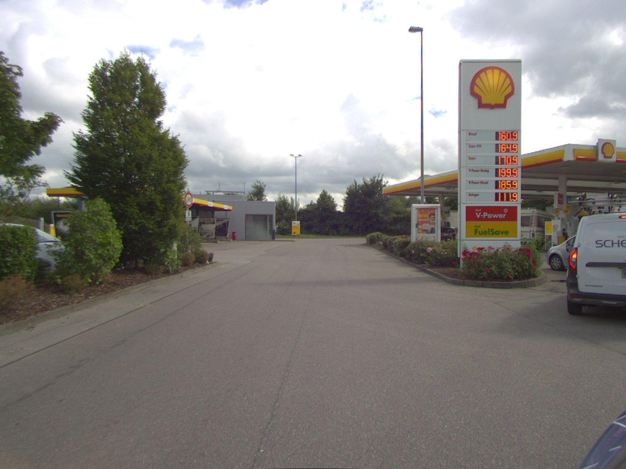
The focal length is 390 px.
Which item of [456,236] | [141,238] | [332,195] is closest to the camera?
[141,238]

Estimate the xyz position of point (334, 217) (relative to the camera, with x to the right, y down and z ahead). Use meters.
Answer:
(3.58, -2.71, 63.74)

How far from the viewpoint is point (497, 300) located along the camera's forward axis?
8.62m

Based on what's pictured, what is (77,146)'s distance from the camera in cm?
1026

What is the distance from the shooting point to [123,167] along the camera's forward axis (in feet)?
32.3

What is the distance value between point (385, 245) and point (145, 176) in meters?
20.1

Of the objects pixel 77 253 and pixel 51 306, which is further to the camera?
pixel 77 253

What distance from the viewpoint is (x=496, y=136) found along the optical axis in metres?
13.2

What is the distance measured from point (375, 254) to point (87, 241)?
56.7 ft

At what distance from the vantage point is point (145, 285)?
9.36 metres

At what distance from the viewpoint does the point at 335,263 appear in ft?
55.4

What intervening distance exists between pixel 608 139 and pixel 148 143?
22.7 meters

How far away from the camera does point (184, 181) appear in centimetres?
1120

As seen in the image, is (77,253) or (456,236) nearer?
(77,253)

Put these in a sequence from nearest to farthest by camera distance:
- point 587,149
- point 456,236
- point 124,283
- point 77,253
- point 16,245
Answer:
point 16,245 < point 77,253 < point 124,283 < point 456,236 < point 587,149

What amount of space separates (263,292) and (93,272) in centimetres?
357

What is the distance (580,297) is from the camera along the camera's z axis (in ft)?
21.7

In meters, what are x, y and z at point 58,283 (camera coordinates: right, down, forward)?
(-5.05, 0.94, 7.72)

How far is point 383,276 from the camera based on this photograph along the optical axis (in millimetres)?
12424

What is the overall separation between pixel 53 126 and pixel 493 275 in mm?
13872

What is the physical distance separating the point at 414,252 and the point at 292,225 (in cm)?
4215

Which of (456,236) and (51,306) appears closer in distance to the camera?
(51,306)

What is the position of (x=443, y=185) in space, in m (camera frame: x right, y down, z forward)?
(11.56, -4.22, 34.34)
